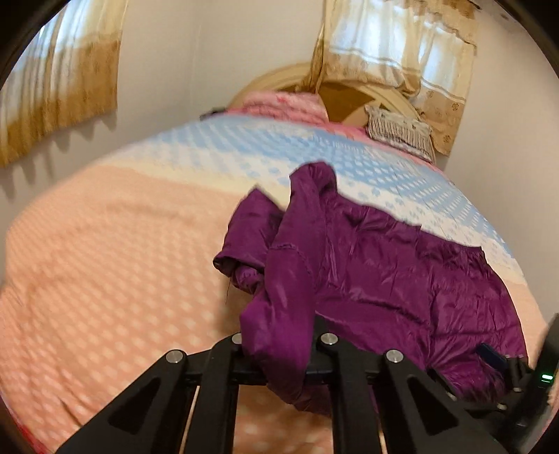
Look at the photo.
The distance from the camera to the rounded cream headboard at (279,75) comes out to 150.0 centimeters.
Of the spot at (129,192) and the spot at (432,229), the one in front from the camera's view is the spot at (129,192).
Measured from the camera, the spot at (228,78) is 161.5 centimeters away.
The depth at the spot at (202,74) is 161.5 centimeters.
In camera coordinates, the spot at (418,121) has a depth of 134.8 centimeters.
